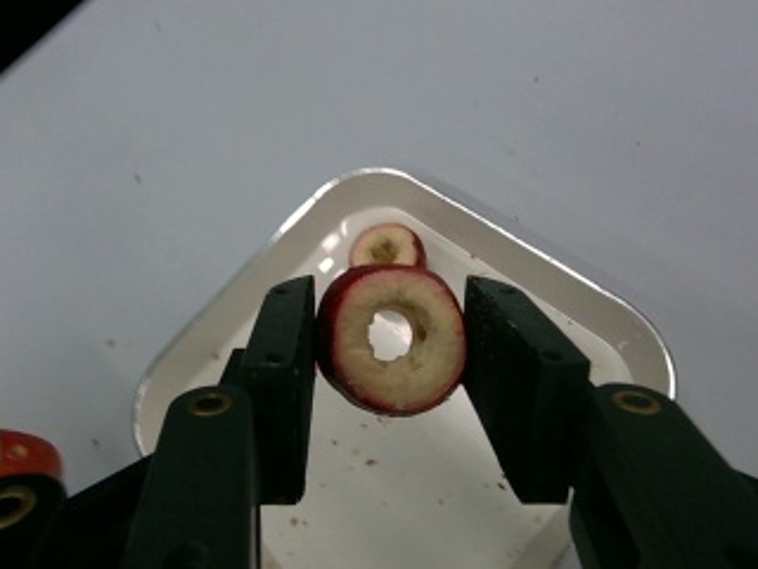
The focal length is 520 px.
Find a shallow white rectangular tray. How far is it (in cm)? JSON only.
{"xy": [410, 503], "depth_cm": 16.8}
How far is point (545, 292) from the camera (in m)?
0.181
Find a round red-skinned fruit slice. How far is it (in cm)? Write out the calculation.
Location: (399, 385)
Edge pixels: (318, 340), (465, 340)
Apparent size = 465 − 318 = 147 px
Physical size ≈ 2.3 cm
Depth = focal length × physical size ÷ apparent size = 520 × 2.3 ÷ 147 = 8.1 cm
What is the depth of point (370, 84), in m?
0.263
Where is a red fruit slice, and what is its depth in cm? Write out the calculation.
Location: (389, 243)
Edge pixels: (354, 243), (422, 245)
Apparent size = √((422 − 354)² + (245 − 243)²) = 68 px
Physical size ≈ 2.6 cm
Depth = focal length × physical size ÷ apparent size = 520 × 2.6 ÷ 68 = 19.9 cm
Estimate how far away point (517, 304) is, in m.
0.085
